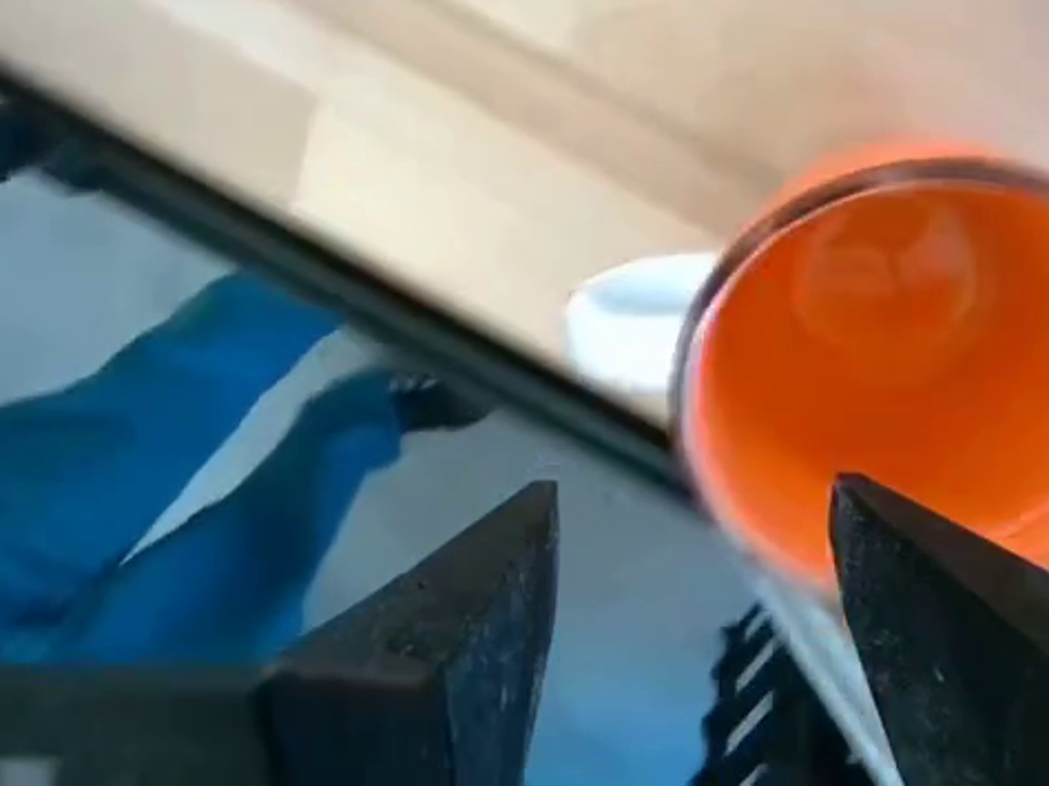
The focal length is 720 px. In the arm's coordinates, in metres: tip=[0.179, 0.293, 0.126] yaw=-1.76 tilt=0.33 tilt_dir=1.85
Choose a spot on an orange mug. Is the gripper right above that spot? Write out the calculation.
Orange mug: at (941, 368)
Going straight down, the gripper lands at: (787, 260)
Gap right in the image ≈ 0.047 m
Gap up in the image ≈ -0.027 m
Image right, in the arm's axes = (cos(yaw), sin(yaw)) = (cos(-1.76), sin(-1.76)) = (-0.188, -0.982)
Image up, in the arm's axes = (-sin(yaw), cos(yaw)) = (0.982, -0.188)
Move = gap right × image right + gap up × image up = 0.047 × (-0.188, -0.982) + (-0.027) × (0.982, -0.188) = (-0.035, -0.041) m
Target = tip + move = (0.179, 0.293) + (-0.035, -0.041) = (0.144, 0.252) m
Distance to move = √((-0.035)² + (-0.041)²) = 0.054 m
Lined up (within 0.02 m)? 0.054 ≥ 0.02, so no
